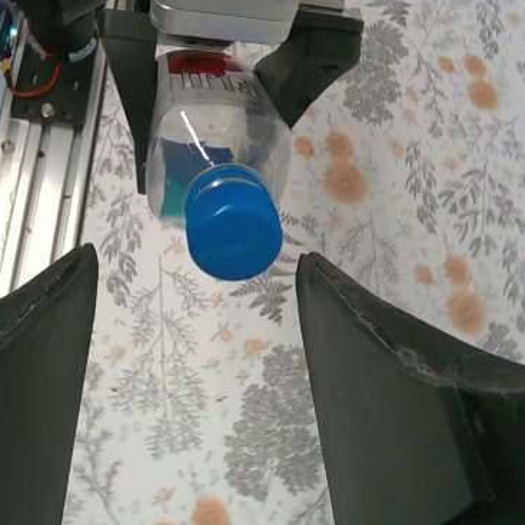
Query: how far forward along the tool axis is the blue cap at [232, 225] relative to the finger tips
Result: Close to 0.9 inches.
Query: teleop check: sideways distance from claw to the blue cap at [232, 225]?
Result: That's 0.4 inches to the right.
